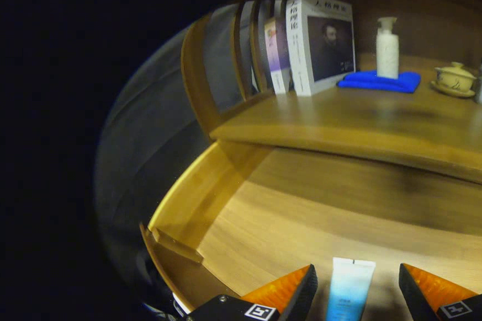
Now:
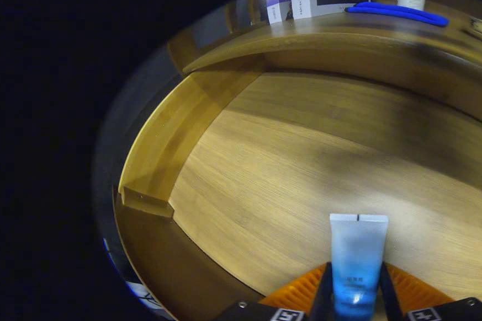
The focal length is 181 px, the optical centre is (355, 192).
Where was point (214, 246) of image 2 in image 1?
[244, 289]
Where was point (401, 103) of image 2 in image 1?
[388, 177]
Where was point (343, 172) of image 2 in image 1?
[348, 234]
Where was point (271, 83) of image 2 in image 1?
[285, 161]
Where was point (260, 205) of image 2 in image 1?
[286, 259]
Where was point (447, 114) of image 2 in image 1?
[424, 178]
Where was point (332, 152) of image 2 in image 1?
[339, 220]
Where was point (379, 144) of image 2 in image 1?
[373, 211]
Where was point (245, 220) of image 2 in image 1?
[274, 270]
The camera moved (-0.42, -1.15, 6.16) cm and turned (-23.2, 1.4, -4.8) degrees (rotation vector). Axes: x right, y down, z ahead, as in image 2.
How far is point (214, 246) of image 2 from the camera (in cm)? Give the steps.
Match in image 1: (244, 289)
Lens distortion: too large to triangulate
Depth ≈ 14.0 cm
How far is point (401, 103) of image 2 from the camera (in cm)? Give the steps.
Match in image 1: (388, 177)
Lens distortion: too large to triangulate
Depth ≈ 18.3 cm
